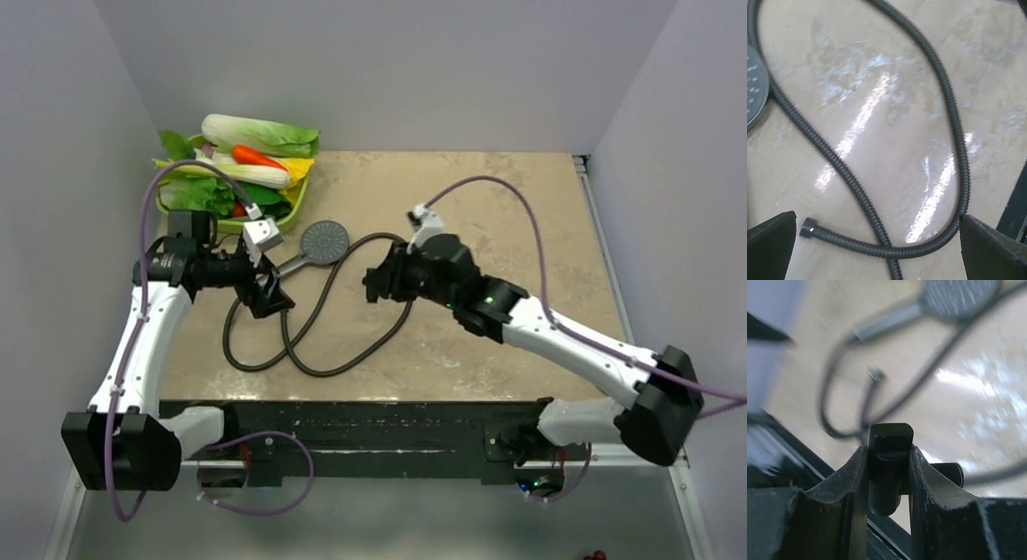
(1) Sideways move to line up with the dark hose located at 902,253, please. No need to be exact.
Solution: right by 2 centimeters
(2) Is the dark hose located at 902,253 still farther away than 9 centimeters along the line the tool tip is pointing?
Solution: no
